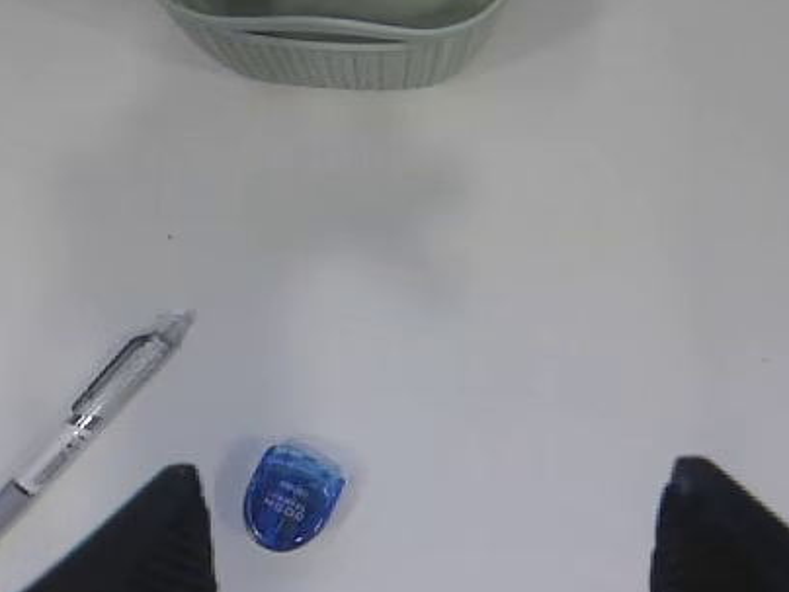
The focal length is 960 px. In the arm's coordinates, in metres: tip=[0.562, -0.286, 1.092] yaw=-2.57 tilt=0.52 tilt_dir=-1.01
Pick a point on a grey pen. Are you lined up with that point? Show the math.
Grey pen: pixel (149, 348)
Spot straight below the gripper: (409, 407)
Offset right in the picture ≈ -0.112 m
Offset up in the picture ≈ 0.027 m
Picture right, in the arm's axes = (cos(yaw), sin(yaw)) = (cos(-2.57), sin(-2.57)) = (-0.841, -0.541)
Picture up, in the arm's axes = (-sin(yaw), cos(yaw)) = (0.541, -0.841)
Move = offset right × picture right + offset up × picture up = -0.112 × (-0.841, -0.541) + 0.027 × (0.541, -0.841) = (0.109, 0.038) m
Target = tip + move = (0.562, -0.286) + (0.109, 0.038) = (0.671, -0.248) m
Length of the move = √(0.109² + 0.038²) = 0.115 m
Lined up (within 0.02 m)? 0.115 ≥ 0.02, so no
